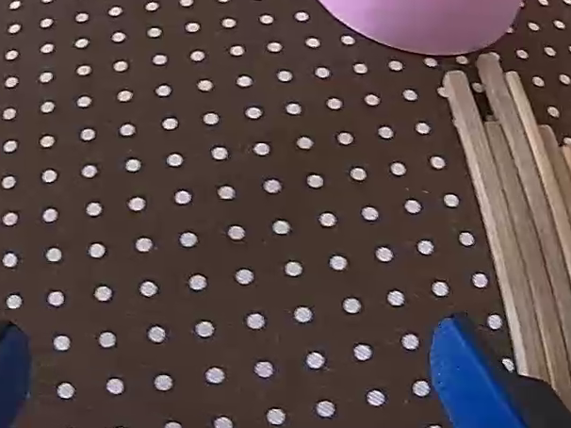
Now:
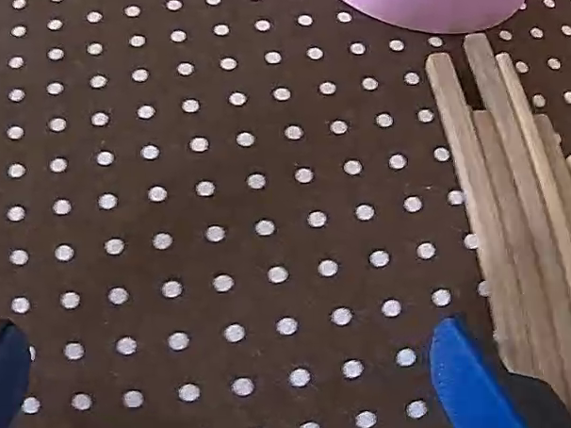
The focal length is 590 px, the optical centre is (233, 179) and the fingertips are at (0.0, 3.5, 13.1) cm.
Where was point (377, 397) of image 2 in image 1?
[386, 377]
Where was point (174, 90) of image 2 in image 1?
[195, 105]
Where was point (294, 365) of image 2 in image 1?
[310, 349]
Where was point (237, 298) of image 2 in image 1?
[257, 290]
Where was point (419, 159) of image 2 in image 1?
[418, 167]
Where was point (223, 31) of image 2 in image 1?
[238, 52]
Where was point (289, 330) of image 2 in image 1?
[305, 318]
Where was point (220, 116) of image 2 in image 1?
[238, 128]
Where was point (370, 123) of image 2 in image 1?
[374, 135]
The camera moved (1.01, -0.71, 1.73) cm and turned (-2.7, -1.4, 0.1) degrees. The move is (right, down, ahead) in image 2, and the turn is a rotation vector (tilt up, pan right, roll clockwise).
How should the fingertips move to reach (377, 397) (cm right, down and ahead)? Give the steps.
Same point in image 1: (386, 377)
Lens distortion: significant, but it mostly cancels in the depth
Without the rotation = (386, 377) rotated by (2.7, 1.4, -0.1) degrees = (399, 347)
Parallax in y = 347 - 397 = -50 px
Pixels from centre = 347 - 179 = 168 px
Depth = (focal length × move down - pixels from centre × move ahead) / parallax = (590 × (-0.71) - 168 × 1.73) / (-50) = (-418.9 - 290.64) / (-50) = -709.54 / (-50) = 14.2 cm
Right of the camera ≈ 3.7 cm
Down from the camera ≈ 5.6 cm
Offset = (right, down, depth) - fingertips = (3.7, 5.6, 14.2) - (0.0, 3.5, 13.1) = (3.7, 2.1, 1.1) cm
Between the fingers? no
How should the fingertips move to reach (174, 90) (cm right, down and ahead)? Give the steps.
Same point in image 1: (195, 105)
Lens distortion: small
Without the rotation = (195, 105) rotated by (2.7, 1.4, -0.1) degrees = (209, 77)
Parallax in x = 209 - 174 = 35 px
Pixels from centre = 209 - 233 = -24 px
Depth = (focal length × move right - pixels from centre × move ahead) / parallax = (590 × 1.01 - (-24) × 1.73) / 35 = (595.9 - (-41.52)) / 35 = 637.42 / 35 = 18.2 cm
Right of the camera = (x - centre x) × depth / focal length = (174 - 233) × 18.2 / 590 = -1.8 cm
Down from the camera = (y - centre y) × depth / focal length = (90 - 179) × 18.2 / 590 = -2.7 cm
Offset = (right, down, depth) - fingertips = (-1.8, -2.7, 18.2) - (0.0, 3.5, 13.1) = (-1.8, -6.2, 5.1) cm
Between the fingers? no
